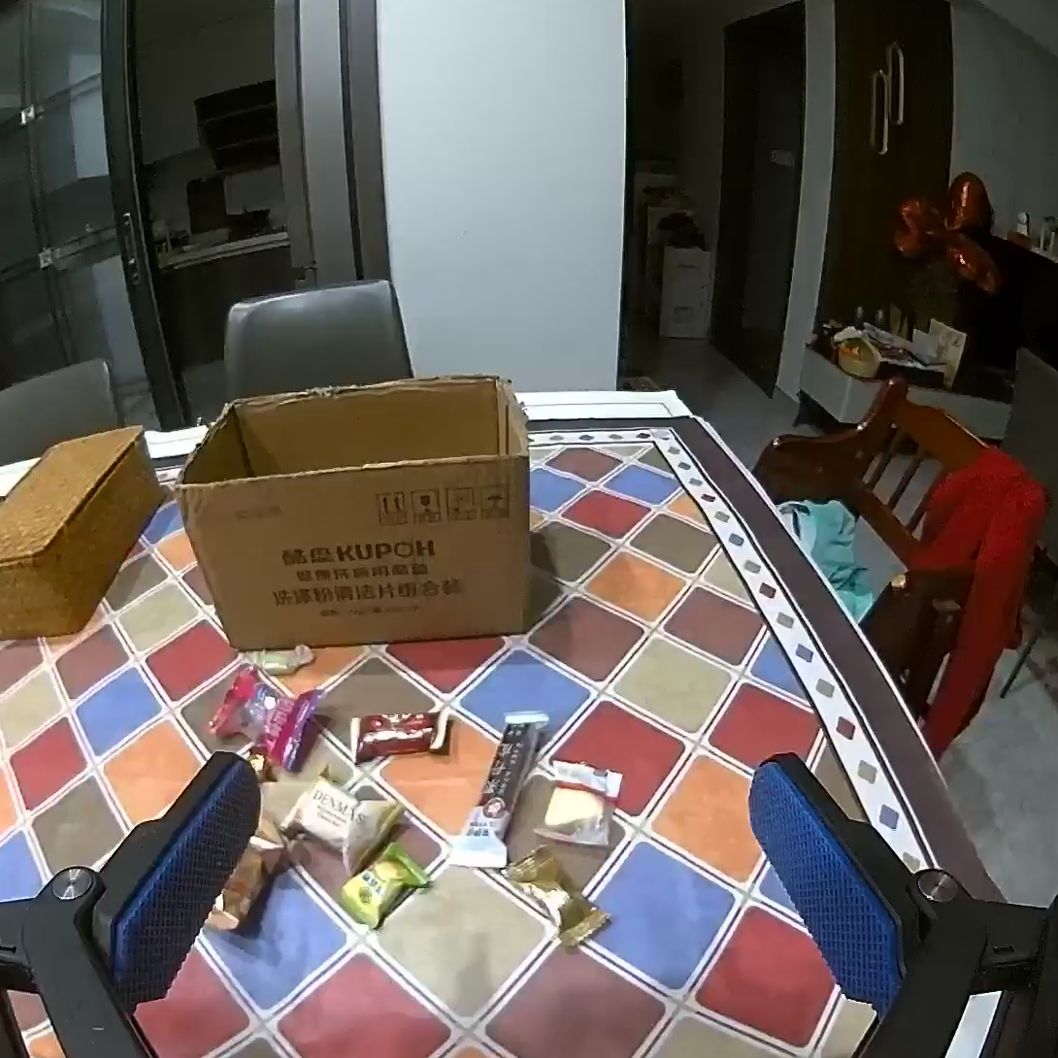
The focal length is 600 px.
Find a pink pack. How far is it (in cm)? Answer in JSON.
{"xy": [264, 716], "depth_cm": 35.5}
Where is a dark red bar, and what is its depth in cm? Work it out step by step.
Pixel: (400, 738)
Edges: (353, 740), (448, 728)
Size in pixels = sqrt((448 - 353)^2 + (740 - 728)^2) = 96 px
Real size: about 6.1 cm
Distance from the camera = focal length * real size / size in pixels = 600 * 6.1 / 96 = 38.1 cm
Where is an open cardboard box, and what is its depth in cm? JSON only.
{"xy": [361, 522], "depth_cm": 36.7}
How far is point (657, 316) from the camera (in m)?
3.368
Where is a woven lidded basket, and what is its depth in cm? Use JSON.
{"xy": [55, 532], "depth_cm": 41.9}
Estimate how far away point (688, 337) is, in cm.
343.9
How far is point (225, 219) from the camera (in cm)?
301.5
